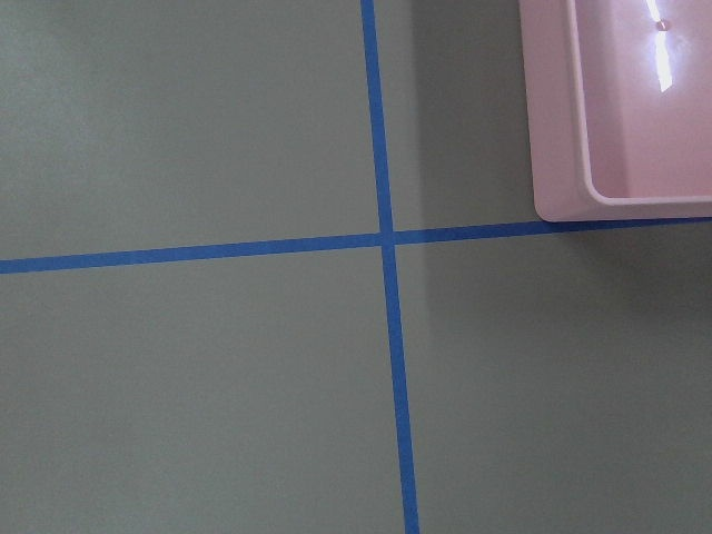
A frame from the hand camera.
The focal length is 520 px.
**I want to know how far the surface at (407, 286) is from the camera. Report lengths in cm.**
38.2

**Give me the range from the camera to the surface at (186, 98). Report lengths in cm.**
39.0

**Quick one: depth of the surface at (90, 114) (cm)?**
38.8

**Find the distance between the surface at (692, 329) and the surface at (407, 286). Report lengths in cm.**
21.4

